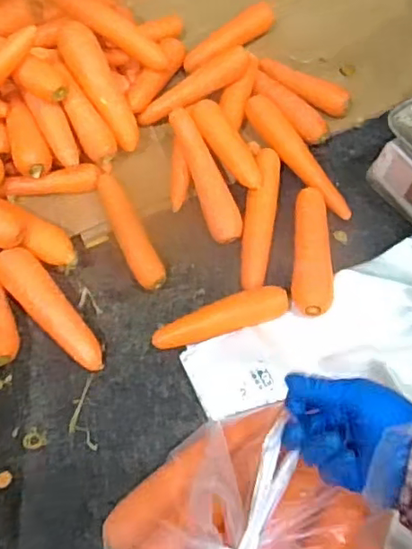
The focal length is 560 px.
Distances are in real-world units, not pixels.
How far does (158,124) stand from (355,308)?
32.9 cm

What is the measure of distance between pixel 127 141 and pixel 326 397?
0.393m

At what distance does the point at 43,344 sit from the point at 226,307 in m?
0.191

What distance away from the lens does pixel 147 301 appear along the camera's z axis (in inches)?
24.32

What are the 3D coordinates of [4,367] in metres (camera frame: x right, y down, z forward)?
(-0.196, 0.084, 0.591)

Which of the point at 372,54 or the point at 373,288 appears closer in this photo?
the point at 373,288

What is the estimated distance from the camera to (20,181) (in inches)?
25.72

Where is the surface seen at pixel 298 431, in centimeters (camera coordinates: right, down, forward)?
(6.4, 10.2, 40.5)

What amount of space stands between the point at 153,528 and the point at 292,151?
1.321 ft

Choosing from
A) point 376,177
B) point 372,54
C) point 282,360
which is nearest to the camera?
point 282,360

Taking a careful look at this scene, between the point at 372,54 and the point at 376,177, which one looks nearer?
the point at 376,177

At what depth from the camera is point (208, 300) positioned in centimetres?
60.7

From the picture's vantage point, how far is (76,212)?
0.665 meters

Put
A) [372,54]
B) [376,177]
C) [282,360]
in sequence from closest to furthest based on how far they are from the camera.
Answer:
[282,360]
[376,177]
[372,54]

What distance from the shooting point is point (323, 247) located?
58.1 cm

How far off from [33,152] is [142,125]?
0.136 metres

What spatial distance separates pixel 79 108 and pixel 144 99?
7.8 cm

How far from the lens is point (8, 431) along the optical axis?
569 mm

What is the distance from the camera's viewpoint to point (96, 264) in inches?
25.27

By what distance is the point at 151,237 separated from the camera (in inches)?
25.21

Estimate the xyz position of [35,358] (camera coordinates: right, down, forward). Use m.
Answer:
(-0.169, 0.077, 0.600)

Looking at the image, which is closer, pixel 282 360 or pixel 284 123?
pixel 282 360

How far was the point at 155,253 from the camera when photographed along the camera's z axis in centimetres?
61.4
